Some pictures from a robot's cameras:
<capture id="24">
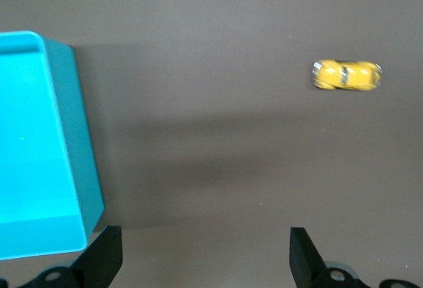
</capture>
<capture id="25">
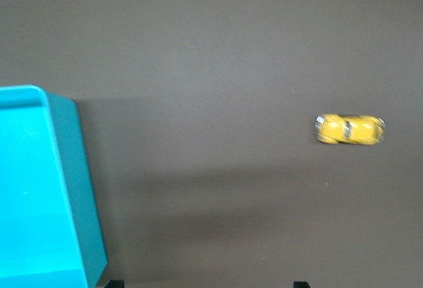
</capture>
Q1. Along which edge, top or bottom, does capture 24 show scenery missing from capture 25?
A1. Bottom

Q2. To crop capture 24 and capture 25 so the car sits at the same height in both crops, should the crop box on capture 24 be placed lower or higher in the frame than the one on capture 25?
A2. Higher

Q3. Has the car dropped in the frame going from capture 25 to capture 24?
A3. No

